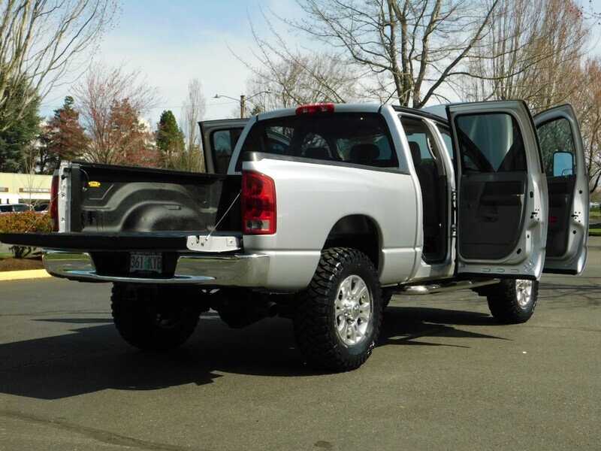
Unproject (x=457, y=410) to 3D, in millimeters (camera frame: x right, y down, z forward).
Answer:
(961, 1136, 4582)

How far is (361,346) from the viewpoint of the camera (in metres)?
5.70

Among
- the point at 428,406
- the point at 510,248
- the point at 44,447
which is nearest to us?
the point at 44,447

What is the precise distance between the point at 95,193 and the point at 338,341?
2.16 meters

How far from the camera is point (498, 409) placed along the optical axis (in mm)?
4609

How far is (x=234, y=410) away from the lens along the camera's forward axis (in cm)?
466

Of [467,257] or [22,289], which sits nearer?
[467,257]

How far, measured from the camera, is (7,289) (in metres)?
12.2

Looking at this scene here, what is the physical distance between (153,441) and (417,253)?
123 inches

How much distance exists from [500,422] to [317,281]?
166 centimetres

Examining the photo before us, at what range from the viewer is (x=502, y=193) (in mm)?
6953

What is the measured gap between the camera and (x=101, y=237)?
5.07m

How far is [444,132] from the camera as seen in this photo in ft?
24.7

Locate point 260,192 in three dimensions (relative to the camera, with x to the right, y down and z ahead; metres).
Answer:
(-0.26, -0.22, 4.92)

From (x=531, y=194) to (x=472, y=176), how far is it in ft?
1.84

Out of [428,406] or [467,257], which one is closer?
[428,406]

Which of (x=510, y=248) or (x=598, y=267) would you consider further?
(x=598, y=267)

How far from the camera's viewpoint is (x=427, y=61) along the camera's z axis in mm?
19125

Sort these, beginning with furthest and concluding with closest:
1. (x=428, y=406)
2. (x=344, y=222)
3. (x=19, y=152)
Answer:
(x=19, y=152), (x=344, y=222), (x=428, y=406)

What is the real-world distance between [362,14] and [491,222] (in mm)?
13364

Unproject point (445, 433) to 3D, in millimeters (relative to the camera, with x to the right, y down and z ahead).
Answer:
(804, 1149, 4133)

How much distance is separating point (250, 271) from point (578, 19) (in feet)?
73.3

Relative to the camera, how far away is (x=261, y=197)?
493cm
